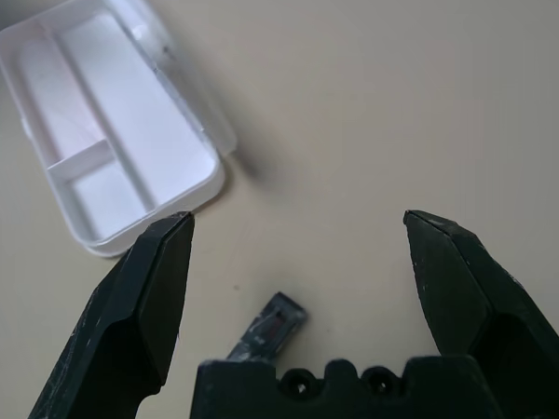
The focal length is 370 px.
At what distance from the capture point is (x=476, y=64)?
0.233 metres

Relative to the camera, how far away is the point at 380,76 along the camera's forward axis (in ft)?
0.770

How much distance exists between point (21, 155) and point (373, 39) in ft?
0.793

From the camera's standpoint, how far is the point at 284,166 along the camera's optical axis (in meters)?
0.214

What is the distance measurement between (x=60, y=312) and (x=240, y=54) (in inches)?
7.64

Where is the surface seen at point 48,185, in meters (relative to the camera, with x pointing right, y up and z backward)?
(-0.138, 0.014, -0.215)

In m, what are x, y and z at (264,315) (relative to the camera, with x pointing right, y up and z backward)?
(-0.007, -0.049, -0.170)

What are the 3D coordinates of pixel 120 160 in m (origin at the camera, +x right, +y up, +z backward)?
(-0.093, 0.029, -0.212)

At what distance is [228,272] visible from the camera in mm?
187

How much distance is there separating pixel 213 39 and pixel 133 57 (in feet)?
0.189

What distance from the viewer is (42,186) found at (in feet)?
0.705

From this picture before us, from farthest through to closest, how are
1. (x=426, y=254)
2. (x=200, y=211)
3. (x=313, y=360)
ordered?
1. (x=200, y=211)
2. (x=313, y=360)
3. (x=426, y=254)

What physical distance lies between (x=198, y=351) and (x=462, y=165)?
169 millimetres

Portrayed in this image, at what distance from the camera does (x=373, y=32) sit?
0.251 m

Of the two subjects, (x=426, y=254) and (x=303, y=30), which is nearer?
(x=426, y=254)

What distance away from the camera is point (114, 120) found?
8.96 inches

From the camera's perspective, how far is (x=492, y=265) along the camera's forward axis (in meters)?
0.087

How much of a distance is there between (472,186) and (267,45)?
0.162 m

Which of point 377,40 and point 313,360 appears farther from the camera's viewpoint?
point 377,40

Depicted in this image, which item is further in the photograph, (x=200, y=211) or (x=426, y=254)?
(x=200, y=211)

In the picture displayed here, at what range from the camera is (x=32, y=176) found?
0.218 m

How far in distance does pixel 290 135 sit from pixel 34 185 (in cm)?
15.7

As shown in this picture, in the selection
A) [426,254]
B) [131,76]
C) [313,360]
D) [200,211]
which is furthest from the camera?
[131,76]
